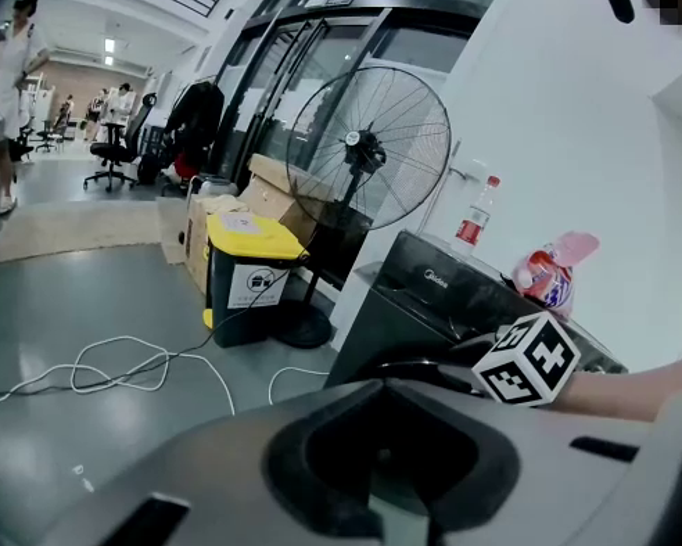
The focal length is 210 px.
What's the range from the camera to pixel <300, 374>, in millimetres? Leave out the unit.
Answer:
995
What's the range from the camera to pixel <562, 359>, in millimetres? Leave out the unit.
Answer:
125
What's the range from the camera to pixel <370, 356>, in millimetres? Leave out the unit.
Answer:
447
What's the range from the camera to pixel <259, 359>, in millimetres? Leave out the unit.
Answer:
986
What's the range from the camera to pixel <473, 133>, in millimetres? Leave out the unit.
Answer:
834
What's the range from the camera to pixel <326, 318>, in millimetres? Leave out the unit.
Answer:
1438
